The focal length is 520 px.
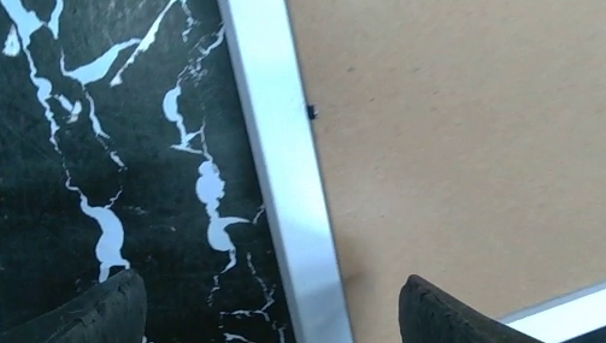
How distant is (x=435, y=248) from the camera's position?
178 mm

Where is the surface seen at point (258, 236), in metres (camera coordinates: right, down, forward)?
(-0.014, 0.021, 0.166)

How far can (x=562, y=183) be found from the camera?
190 millimetres

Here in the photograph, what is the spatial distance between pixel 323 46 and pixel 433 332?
8.9cm

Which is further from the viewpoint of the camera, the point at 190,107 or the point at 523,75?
the point at 523,75

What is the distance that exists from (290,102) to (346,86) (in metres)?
0.020

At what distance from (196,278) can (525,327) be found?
0.392 feet

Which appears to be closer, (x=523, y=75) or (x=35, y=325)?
(x=35, y=325)

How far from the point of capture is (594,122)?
19.1cm

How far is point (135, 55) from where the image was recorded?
150mm

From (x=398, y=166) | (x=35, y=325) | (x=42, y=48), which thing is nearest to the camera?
(x=35, y=325)

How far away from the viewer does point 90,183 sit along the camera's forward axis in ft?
0.491

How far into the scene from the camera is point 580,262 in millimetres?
197

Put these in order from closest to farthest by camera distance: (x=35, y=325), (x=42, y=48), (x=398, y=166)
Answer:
(x=35, y=325)
(x=42, y=48)
(x=398, y=166)

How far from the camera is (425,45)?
17.0 centimetres

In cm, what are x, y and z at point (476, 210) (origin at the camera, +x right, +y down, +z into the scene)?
(5.9, 1.3, 18.0)

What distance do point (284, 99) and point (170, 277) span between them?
65mm

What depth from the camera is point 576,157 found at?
0.190 metres

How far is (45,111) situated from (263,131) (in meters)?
0.061

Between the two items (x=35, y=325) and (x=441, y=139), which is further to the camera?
(x=441, y=139)

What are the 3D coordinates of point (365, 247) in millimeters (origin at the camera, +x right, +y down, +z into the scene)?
(20, 25, 171)

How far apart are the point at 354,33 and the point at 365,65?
1.0 centimetres

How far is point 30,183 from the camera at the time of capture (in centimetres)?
14.5
